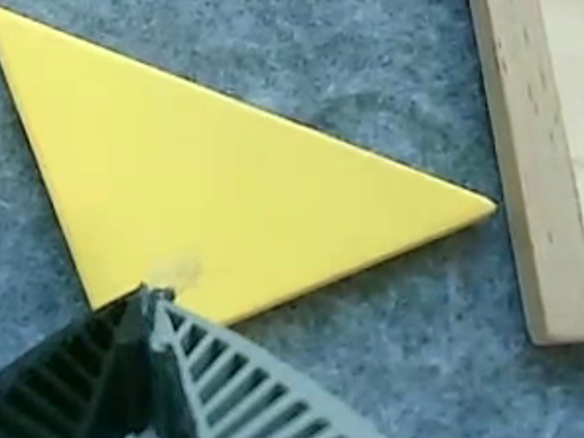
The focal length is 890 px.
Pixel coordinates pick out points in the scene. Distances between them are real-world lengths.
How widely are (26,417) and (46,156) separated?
2.30 inches

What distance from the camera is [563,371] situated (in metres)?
0.152

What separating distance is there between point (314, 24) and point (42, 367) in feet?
0.280

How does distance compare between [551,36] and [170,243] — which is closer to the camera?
[170,243]

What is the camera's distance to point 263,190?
0.145 metres

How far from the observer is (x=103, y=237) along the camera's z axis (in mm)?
142

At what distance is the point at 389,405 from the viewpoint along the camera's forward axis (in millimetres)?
148

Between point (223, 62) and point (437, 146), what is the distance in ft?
0.133

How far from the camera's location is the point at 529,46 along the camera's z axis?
0.157m

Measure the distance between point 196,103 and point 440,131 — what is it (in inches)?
1.73

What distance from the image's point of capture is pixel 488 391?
0.493 feet

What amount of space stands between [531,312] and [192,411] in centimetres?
7.0

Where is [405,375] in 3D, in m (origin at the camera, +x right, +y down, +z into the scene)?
(0.018, 0.026, 0.150)

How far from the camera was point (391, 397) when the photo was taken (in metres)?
0.149

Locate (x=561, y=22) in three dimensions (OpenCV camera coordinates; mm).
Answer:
(48, -35, 165)

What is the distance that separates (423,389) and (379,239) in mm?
26

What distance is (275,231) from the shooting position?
14.4 cm

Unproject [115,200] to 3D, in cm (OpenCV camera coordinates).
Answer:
(-2.9, -0.3, 14.3)

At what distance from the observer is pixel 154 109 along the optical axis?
5.77 inches
